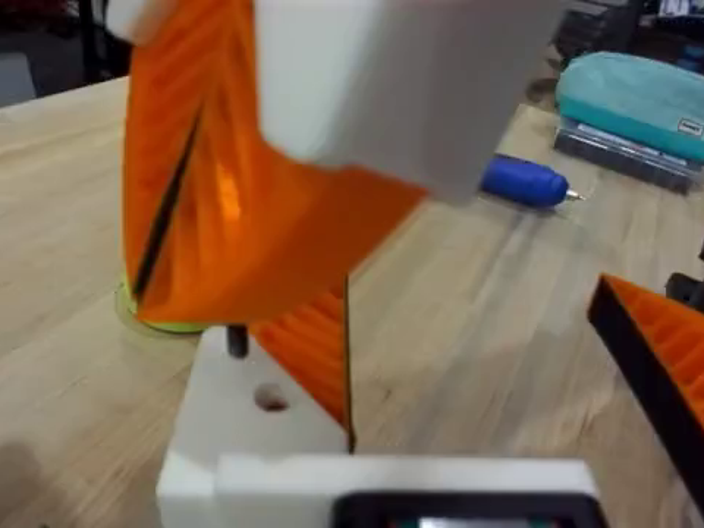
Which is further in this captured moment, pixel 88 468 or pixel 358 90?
pixel 88 468

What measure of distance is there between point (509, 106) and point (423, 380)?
308 millimetres

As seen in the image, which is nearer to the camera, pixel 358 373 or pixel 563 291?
pixel 358 373

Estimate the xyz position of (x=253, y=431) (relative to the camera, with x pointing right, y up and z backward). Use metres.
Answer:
(-0.020, -0.035, -0.109)

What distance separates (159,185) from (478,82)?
7.9 centimetres

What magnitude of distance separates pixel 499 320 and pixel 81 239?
35.0 centimetres

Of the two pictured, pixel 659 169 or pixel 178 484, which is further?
pixel 659 169

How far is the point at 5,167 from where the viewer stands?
0.494 m

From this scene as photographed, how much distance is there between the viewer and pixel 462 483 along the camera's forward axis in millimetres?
90

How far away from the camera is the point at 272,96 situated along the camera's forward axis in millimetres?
80

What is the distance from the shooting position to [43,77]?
264.4 centimetres

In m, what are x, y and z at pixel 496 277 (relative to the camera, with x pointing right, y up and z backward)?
(0.133, -0.013, -0.495)

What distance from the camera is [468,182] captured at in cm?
9.6

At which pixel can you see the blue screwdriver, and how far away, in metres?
(522, 179), 0.600 metres

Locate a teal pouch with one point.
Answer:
[650,96]

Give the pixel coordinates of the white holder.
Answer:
(260, 431)

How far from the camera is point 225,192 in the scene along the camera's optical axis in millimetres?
102

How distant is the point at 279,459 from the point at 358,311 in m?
0.323

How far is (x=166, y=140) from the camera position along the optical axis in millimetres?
127

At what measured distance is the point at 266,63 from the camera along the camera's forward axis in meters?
0.080
